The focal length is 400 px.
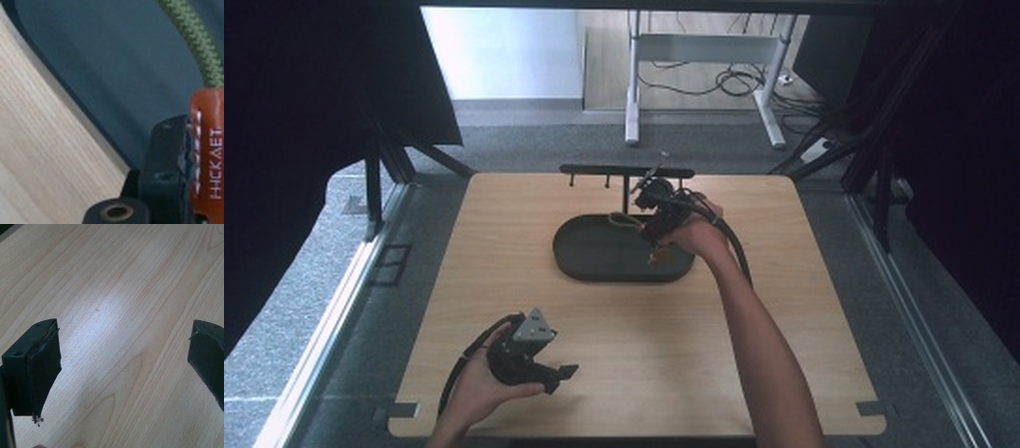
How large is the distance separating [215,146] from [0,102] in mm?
176

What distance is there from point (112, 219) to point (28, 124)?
0.586 ft

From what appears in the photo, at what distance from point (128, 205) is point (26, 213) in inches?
6.79

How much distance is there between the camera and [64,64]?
0.806ft

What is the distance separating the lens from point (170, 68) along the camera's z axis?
9.33 inches

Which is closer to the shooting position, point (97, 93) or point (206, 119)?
point (206, 119)

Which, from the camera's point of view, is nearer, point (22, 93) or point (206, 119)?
point (206, 119)

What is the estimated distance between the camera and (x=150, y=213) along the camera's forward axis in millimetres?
71

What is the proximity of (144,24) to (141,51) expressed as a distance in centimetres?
1.7

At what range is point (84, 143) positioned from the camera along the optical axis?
0.236 metres

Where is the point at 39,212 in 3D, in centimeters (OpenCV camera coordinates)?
(-3.9, 5.6, 23.3)

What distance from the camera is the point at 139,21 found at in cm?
24.4

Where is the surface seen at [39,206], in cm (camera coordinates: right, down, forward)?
(-3.9, 5.3, 23.3)

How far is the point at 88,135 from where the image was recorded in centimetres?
23.6

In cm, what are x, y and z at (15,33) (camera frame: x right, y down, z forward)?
(-5.4, -4.6, 25.1)

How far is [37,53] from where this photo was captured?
0.800 ft

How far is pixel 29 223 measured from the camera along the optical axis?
23.2cm

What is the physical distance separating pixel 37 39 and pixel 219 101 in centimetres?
17.6

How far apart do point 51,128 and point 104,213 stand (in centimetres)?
17.1

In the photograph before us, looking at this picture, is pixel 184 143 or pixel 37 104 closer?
pixel 184 143

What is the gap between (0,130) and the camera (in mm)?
243
